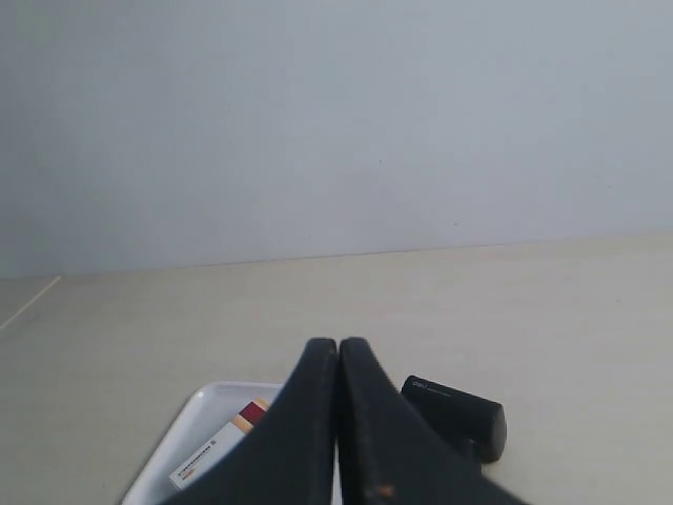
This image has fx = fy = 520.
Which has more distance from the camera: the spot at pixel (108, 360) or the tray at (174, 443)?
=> The spot at pixel (108, 360)
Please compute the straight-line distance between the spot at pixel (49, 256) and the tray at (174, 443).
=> 65.3cm
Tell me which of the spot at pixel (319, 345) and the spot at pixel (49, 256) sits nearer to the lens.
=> The spot at pixel (319, 345)
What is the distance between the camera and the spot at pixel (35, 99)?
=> 87.0cm
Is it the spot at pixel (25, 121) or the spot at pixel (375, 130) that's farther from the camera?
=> The spot at pixel (25, 121)
